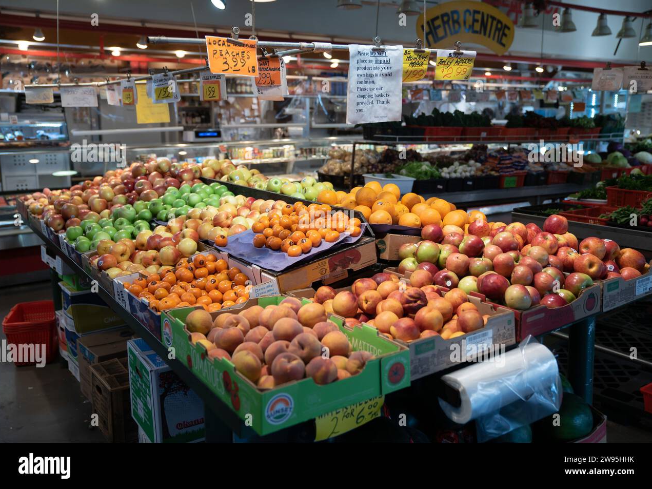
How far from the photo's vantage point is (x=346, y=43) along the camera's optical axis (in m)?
10.2

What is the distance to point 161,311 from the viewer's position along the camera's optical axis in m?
2.60

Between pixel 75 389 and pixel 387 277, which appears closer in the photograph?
pixel 387 277

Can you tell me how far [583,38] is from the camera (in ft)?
42.6

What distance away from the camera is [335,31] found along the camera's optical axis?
986 cm

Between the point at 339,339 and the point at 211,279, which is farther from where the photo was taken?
the point at 211,279

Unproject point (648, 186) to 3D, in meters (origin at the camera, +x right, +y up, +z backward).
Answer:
(3.09, 0.56, -5.17)

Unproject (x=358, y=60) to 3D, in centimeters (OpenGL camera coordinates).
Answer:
(21, 115, -338)

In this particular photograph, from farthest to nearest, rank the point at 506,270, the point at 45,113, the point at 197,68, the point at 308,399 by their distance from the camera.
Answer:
1. the point at 45,113
2. the point at 197,68
3. the point at 506,270
4. the point at 308,399

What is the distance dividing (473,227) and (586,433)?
1263mm

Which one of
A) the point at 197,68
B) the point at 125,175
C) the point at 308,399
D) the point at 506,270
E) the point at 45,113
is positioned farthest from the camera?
the point at 45,113

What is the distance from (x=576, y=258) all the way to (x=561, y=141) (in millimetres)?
5554

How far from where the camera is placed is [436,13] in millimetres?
7351

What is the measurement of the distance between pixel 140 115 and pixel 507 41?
16.8 ft

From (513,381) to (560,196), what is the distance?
5951mm

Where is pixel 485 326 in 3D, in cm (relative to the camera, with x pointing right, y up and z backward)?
(70, -36, -236)

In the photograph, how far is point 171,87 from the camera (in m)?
4.92

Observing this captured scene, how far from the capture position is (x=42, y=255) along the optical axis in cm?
525

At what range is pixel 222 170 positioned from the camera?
5629mm

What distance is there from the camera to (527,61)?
36.3 feet

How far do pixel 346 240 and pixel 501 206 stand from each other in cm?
509

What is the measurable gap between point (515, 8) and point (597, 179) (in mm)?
5539

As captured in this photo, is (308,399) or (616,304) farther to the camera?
(616,304)
